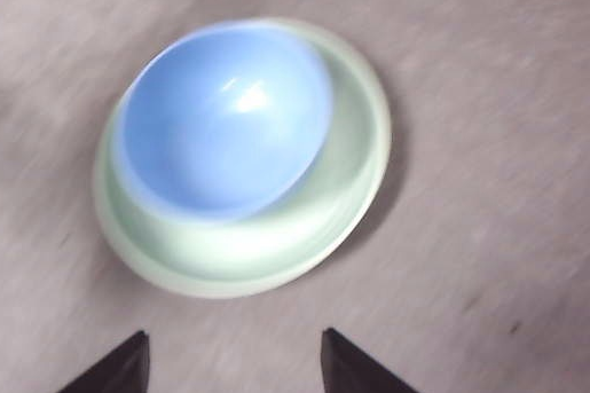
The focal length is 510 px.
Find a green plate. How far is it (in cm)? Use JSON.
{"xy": [254, 253], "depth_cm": 33.0}
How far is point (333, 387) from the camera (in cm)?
10.8
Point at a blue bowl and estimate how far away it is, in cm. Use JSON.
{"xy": [225, 118], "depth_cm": 36.6}
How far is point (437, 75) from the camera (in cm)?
34.3
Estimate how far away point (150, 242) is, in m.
0.36
